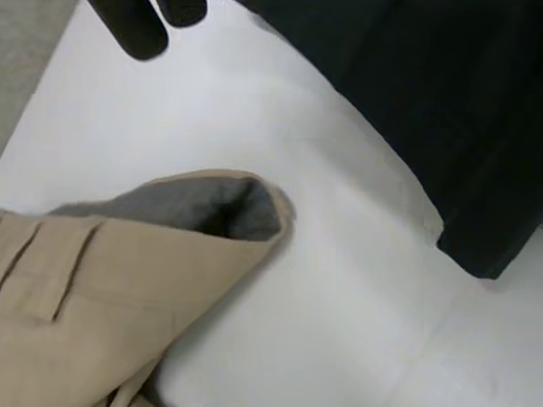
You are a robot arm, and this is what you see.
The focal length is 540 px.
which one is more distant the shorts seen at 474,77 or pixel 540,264 The shorts seen at 474,77
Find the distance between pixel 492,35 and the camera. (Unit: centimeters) Approx. 20.5 centimeters
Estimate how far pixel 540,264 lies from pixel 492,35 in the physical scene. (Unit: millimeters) Approx. 93 millimeters
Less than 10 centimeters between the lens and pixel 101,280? No
